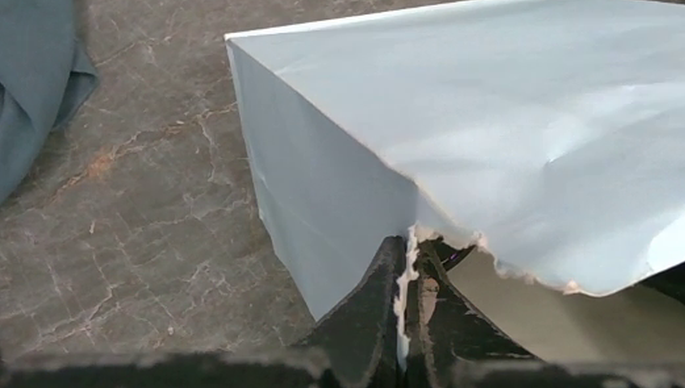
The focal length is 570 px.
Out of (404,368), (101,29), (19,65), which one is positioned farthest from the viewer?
(101,29)

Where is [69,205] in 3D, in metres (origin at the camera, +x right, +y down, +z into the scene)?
(-0.149, 0.006, 0.333)

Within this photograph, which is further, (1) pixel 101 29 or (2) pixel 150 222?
(1) pixel 101 29

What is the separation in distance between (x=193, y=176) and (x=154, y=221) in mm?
34

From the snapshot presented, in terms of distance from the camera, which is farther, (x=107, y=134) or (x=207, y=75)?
(x=207, y=75)

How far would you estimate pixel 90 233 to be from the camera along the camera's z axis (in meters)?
0.330

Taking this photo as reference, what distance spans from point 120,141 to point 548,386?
351mm

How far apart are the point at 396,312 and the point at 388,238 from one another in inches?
2.02

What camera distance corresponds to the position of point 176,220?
34.0 centimetres

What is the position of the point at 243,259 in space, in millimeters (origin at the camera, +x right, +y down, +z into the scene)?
(-56, 38, 339)

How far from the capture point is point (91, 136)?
349 mm

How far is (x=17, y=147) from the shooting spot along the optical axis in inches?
12.19

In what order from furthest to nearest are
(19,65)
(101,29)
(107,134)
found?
(101,29) > (107,134) > (19,65)

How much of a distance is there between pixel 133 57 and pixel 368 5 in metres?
0.166

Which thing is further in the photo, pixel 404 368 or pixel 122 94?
pixel 122 94

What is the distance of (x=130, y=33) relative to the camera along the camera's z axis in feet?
1.237

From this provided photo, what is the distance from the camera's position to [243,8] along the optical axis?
39.9 cm

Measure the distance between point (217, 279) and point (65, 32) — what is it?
0.534 feet

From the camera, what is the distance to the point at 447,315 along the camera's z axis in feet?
0.304

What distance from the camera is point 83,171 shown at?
1.118 ft

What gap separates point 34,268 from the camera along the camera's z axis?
0.319 m

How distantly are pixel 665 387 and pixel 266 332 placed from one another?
310 mm

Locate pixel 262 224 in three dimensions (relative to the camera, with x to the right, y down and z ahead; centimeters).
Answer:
(-4.6, 1.8, 34.7)
